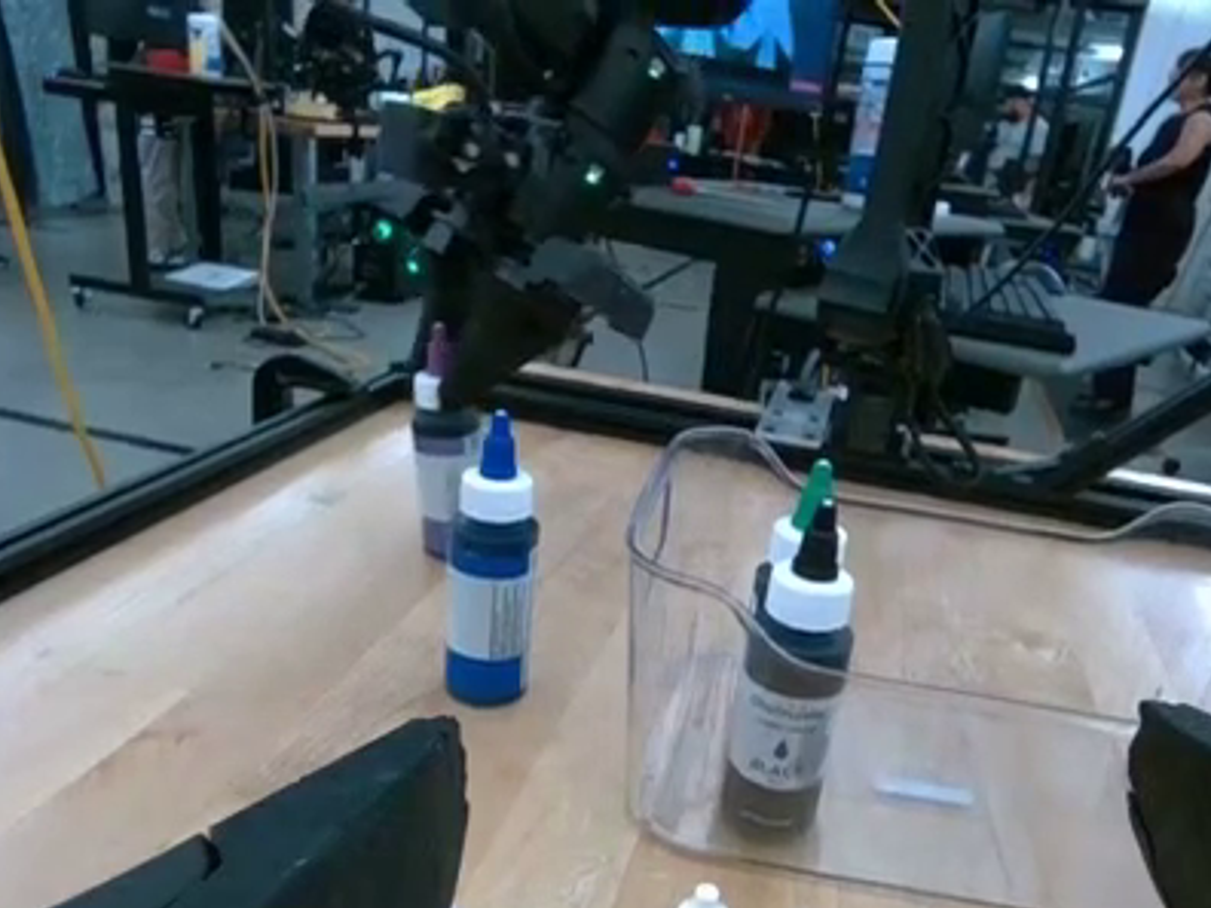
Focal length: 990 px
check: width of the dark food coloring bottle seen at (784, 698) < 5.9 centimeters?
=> yes
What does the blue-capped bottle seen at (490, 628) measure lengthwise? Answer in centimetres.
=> 11.8
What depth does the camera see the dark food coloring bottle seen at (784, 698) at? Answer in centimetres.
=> 31.7
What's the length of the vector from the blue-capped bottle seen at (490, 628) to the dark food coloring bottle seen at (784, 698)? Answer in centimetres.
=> 13.1
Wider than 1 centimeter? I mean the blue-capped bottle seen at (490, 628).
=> yes
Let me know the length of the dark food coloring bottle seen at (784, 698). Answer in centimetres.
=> 11.3
